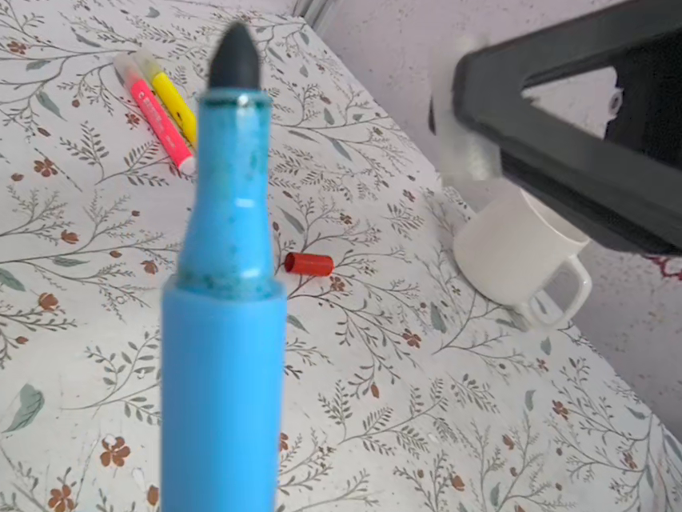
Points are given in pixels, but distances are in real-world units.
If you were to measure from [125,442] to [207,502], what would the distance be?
0.235m

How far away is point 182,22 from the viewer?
0.598 metres

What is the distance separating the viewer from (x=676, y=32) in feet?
0.519

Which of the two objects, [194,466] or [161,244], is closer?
[194,466]

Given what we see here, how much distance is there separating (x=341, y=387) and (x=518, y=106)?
0.863ft

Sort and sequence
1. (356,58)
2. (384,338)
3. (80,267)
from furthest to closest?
(356,58), (384,338), (80,267)

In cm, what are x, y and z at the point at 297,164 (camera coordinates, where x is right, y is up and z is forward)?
(-4.9, 8.3, 54.7)

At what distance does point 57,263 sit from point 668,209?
11.60 inches

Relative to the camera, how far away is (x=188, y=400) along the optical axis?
0.059 meters

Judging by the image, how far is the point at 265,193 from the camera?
6.3 centimetres

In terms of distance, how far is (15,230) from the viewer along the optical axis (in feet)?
0.995

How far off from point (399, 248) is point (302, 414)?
0.796 feet

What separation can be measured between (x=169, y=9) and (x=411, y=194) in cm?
33.2

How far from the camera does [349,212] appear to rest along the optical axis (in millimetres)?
543

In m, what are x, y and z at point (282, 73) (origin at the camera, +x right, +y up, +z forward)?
(-0.075, 0.199, 0.657)

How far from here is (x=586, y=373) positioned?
1.989 feet

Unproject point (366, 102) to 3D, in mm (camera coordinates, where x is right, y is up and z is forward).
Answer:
(23, 181, 738)

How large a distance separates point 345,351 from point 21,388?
0.235 meters

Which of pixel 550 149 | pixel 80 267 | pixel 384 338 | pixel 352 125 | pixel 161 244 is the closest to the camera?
pixel 550 149

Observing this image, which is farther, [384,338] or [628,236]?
[384,338]

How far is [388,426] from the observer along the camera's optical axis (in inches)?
15.35

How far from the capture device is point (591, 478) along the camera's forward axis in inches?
19.51

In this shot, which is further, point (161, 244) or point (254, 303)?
point (161, 244)
